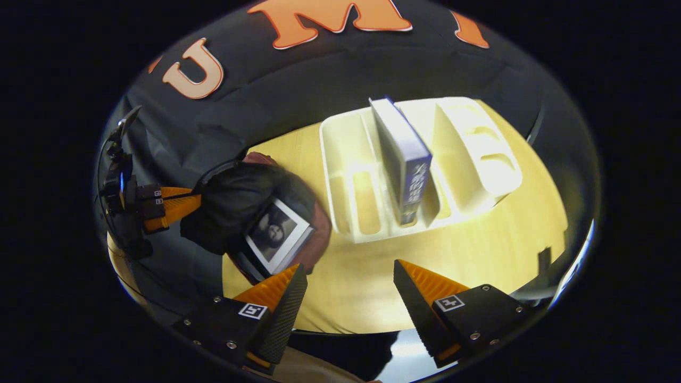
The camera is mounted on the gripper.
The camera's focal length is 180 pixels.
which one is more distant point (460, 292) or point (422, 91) I think point (422, 91).
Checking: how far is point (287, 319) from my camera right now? About 75 millimetres from the camera.
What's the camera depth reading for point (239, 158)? 669 millimetres, roughly.
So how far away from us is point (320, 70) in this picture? Point (320, 70) sits about 340 millimetres away.
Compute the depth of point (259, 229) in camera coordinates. Somewhere near 362 millimetres.
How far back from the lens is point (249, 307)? Somewhere near 62 millimetres.
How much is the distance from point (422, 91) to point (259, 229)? About 689 millimetres apart.
